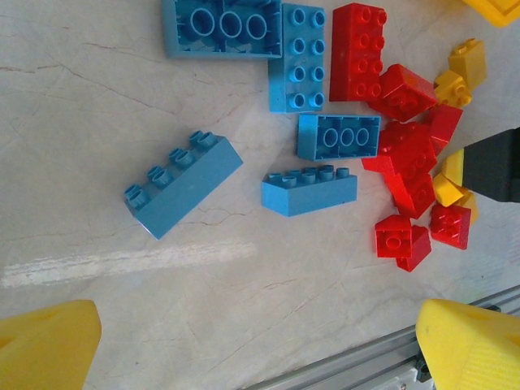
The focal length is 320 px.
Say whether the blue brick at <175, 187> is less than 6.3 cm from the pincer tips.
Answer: No.
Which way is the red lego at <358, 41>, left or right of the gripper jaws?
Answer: right
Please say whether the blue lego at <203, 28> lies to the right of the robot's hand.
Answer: No.
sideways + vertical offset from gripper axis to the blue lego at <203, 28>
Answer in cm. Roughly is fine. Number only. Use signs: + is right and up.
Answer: [-3, 8]
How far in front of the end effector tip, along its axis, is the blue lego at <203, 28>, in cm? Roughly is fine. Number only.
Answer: 12
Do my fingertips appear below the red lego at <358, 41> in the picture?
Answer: Yes.
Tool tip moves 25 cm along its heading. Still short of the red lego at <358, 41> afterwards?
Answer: No.
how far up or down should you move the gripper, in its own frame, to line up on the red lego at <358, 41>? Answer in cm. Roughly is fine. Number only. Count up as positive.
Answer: 7
